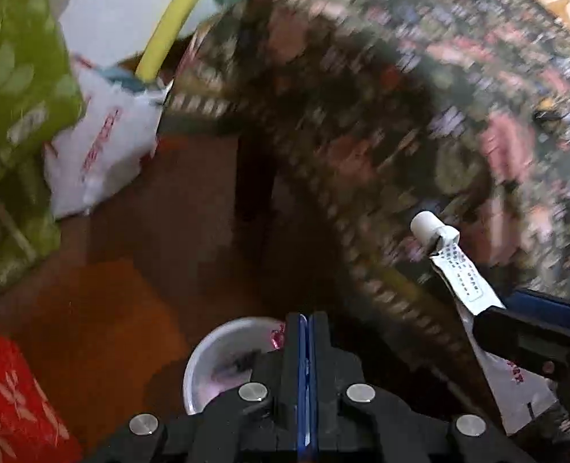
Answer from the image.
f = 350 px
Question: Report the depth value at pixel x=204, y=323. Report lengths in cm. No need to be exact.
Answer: I'd estimate 62 centimetres.

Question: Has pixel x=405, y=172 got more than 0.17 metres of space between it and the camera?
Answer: Yes

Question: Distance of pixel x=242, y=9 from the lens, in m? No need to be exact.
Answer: I'd say 0.32 metres.

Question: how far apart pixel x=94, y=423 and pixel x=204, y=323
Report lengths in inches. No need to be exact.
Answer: I'd say 11 inches.

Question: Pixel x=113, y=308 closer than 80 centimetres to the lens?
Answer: Yes

